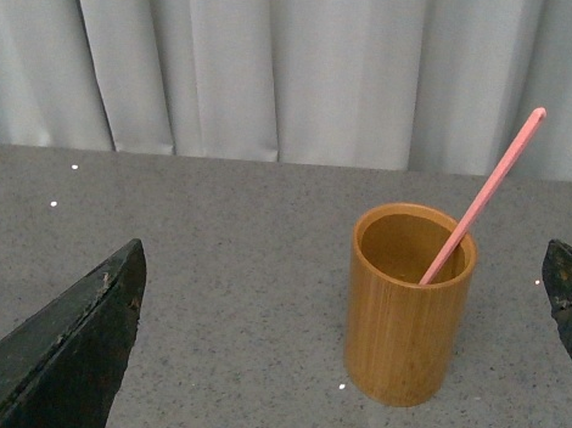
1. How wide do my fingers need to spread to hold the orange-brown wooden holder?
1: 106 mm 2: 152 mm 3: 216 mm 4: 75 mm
4: 75 mm
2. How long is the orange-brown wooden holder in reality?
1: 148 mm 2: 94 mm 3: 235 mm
1: 148 mm
